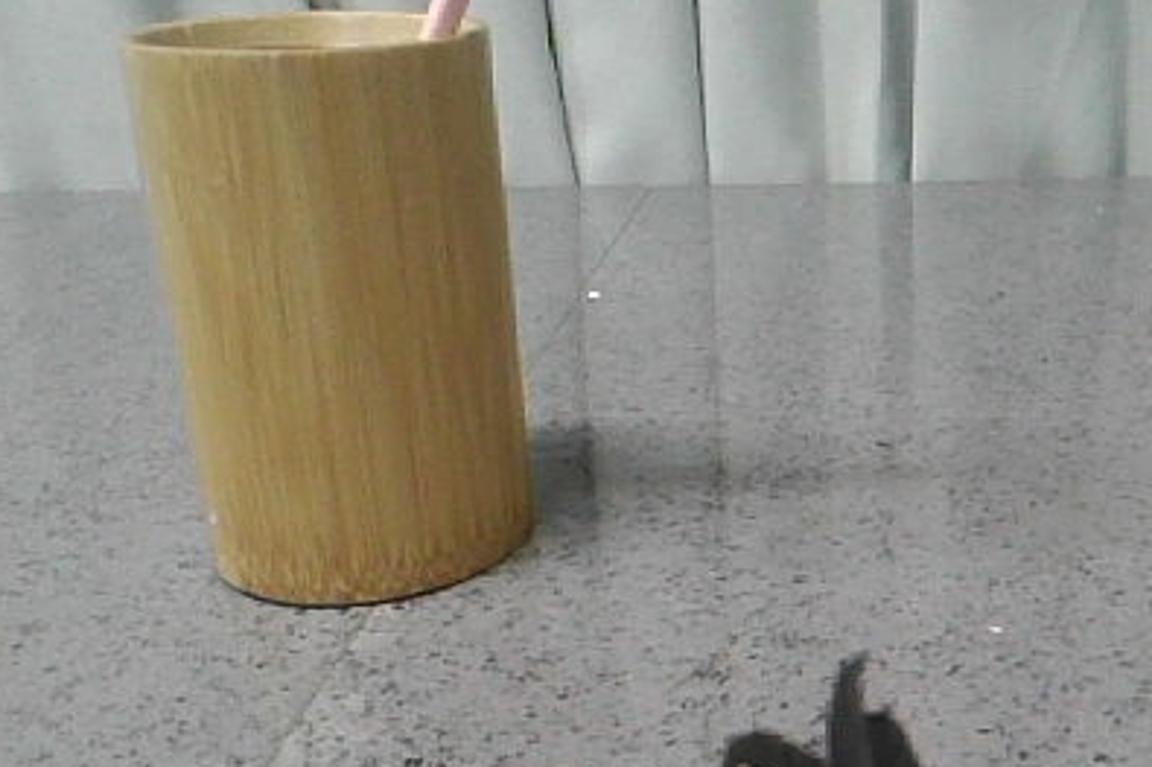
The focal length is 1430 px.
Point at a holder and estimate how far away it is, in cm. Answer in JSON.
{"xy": [336, 304], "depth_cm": 31.8}
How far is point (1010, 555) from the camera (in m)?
0.361
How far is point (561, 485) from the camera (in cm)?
40.9
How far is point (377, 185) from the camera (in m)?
0.313
